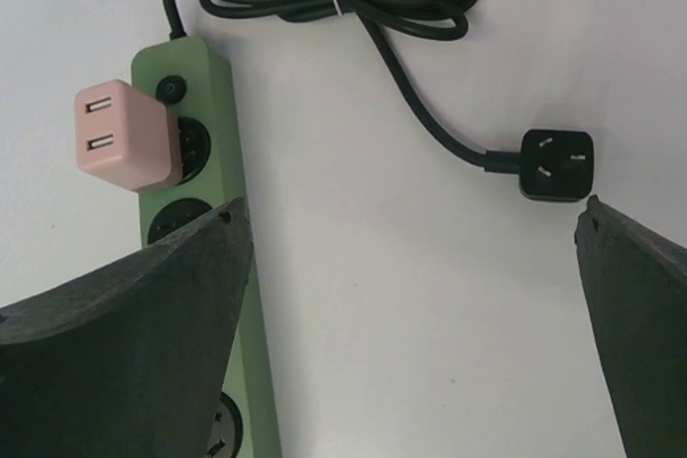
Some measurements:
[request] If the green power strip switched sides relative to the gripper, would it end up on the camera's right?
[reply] Yes
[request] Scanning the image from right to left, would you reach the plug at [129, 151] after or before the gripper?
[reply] After
